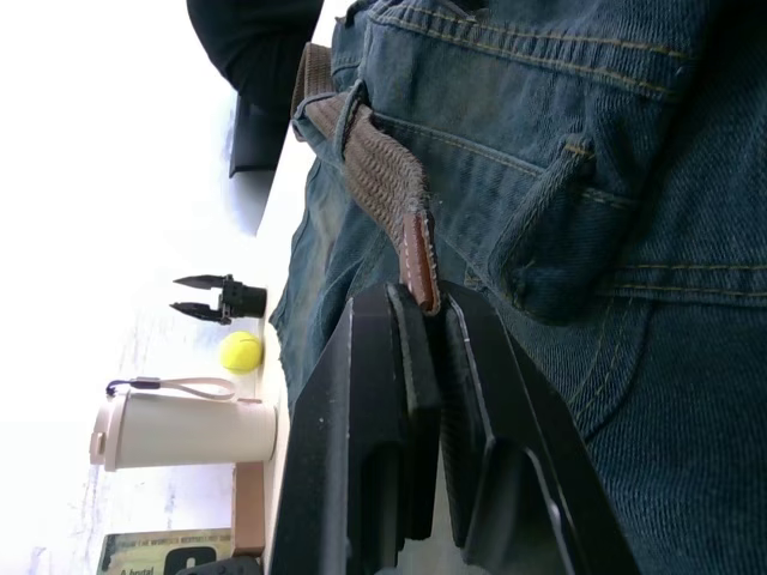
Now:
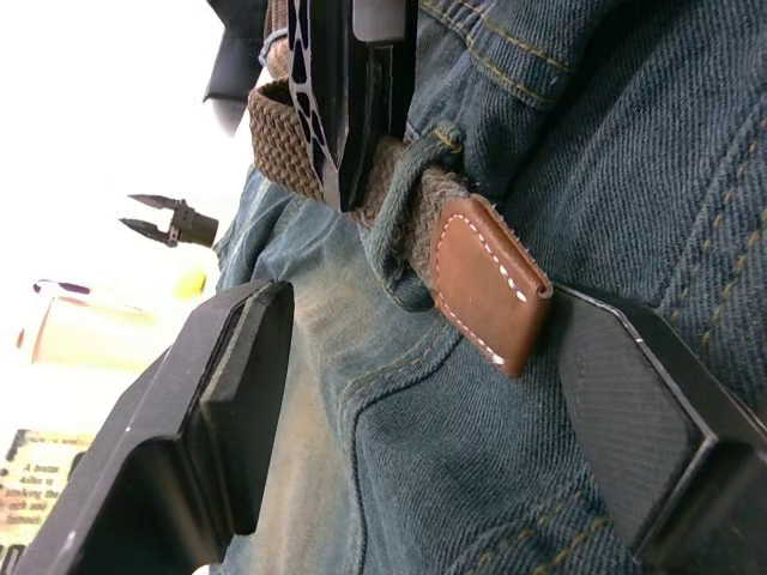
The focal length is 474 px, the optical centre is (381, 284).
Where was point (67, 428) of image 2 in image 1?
[154, 528]
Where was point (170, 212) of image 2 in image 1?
[219, 290]
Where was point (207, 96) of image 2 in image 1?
[234, 171]
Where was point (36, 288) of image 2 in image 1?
[109, 391]
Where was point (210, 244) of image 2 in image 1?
[262, 315]
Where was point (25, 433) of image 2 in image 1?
[115, 538]
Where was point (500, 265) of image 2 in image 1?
moved
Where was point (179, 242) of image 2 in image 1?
[232, 318]
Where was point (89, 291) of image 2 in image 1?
[158, 385]
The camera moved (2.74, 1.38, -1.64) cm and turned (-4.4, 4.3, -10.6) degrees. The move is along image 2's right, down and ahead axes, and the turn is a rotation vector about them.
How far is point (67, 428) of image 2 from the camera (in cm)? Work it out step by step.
Match in image 1: (154, 528)
Lens distortion: small
Corrected for the turn = (154, 528) rotated by (4.4, -4.3, 10.6) degrees = (78, 444)
Disparity in y = 444 − 428 = 16 px
Pixels from centre = 444 − 284 = 160 px
Depth = (focal length × move down − pixels from centre × move ahead) / disparity = (474 × 1.38 − 160 × (-1.64)) / 16 = (654.12 − (-262.4)) / 16 = 916.52 / 16 = 57.3 cm
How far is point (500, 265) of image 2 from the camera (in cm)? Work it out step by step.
Match in image 1: it moved, so can't triangulate
Depth ≈ 9.6 cm
